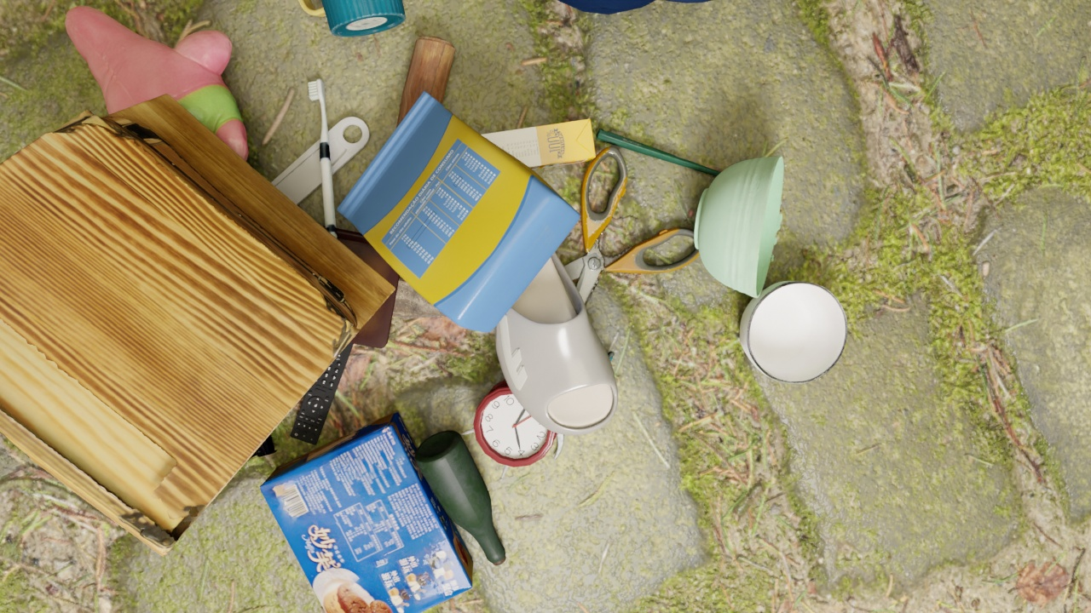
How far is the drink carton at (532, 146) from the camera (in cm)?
83.6
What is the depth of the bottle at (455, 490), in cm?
87.1
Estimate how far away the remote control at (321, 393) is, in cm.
86.6
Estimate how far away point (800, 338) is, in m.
0.852
